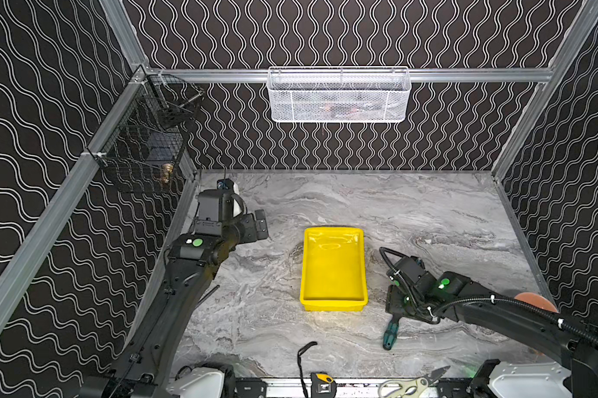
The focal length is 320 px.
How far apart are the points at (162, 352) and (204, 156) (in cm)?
91.2
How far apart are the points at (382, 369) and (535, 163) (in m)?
0.807
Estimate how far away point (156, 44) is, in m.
0.899
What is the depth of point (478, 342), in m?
0.845
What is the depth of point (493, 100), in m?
1.042
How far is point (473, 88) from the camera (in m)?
1.009
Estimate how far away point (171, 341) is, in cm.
44.9
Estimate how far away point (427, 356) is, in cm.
82.4
